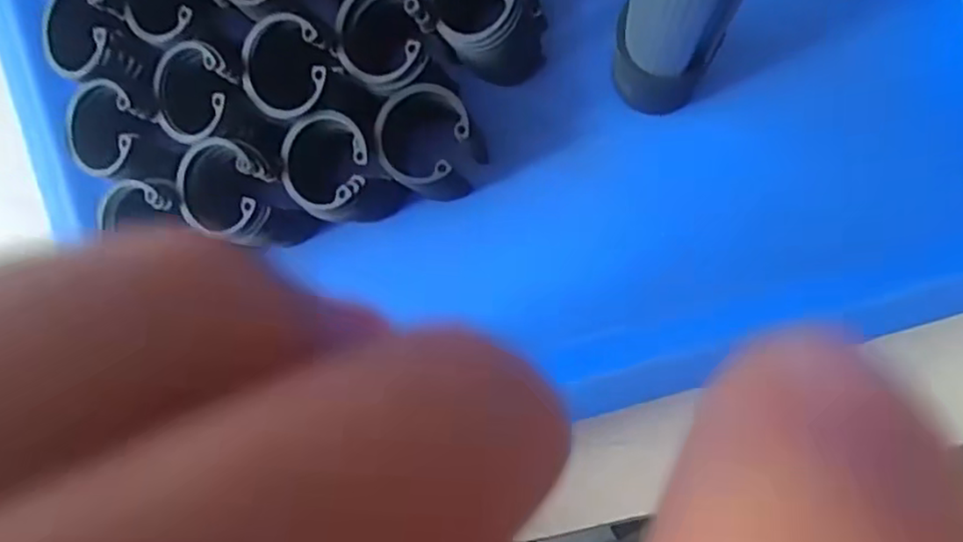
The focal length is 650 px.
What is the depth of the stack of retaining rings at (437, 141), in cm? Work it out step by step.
Edges: (429, 82), (429, 199)
True size: about 4.6 cm
Size in the image = 199 - 82 = 117 px
Distance from the camera = focal length * true size / size in the image = 650 * 4.6 / 117 = 25.6 cm
